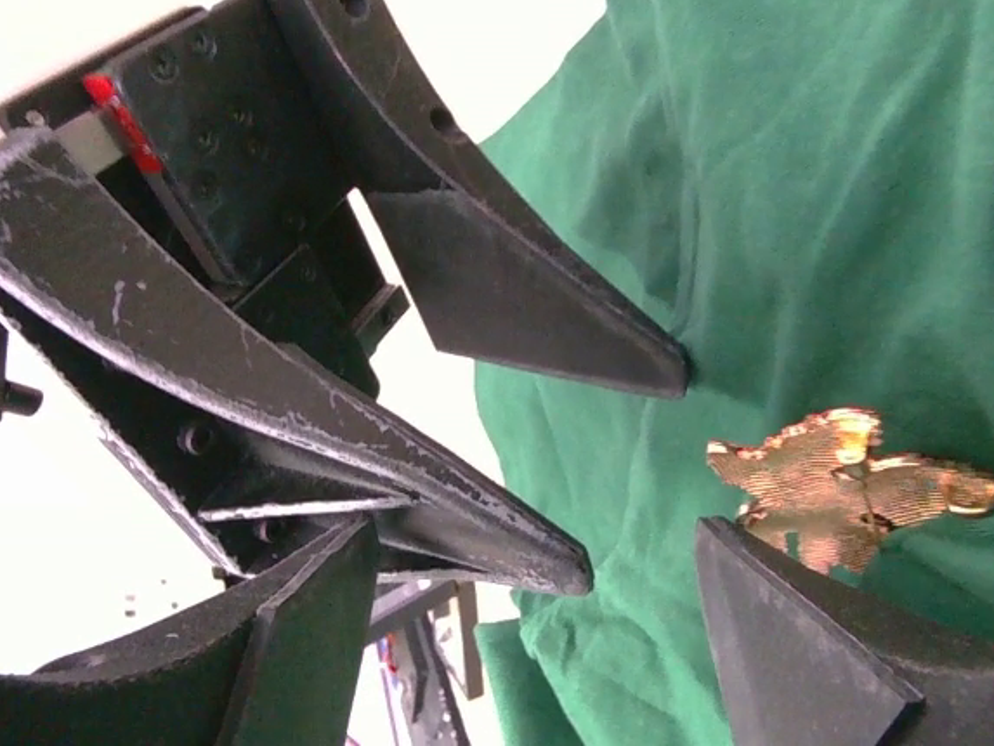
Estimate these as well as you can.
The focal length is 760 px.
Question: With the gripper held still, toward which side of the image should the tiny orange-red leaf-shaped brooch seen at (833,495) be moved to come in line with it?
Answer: Left

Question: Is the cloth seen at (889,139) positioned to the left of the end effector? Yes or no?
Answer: No

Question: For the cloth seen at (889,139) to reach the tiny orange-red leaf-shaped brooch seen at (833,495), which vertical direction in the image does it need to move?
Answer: Down

